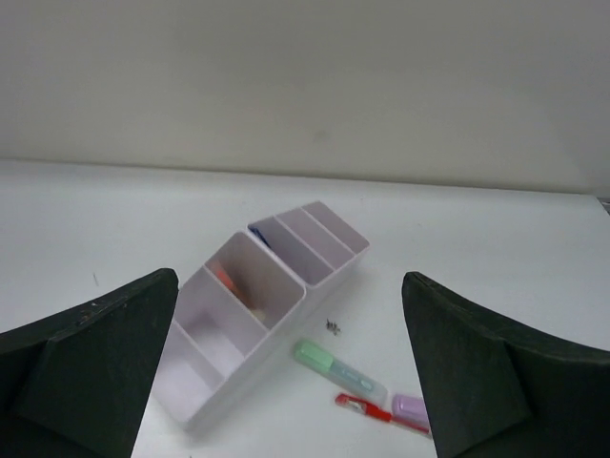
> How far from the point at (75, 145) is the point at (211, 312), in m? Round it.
0.31 m
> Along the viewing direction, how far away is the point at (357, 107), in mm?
517 mm
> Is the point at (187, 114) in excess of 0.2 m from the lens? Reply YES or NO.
YES
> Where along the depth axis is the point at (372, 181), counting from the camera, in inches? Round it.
25 in
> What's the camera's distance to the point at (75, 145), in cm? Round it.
51 cm
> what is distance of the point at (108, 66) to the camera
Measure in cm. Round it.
43 cm
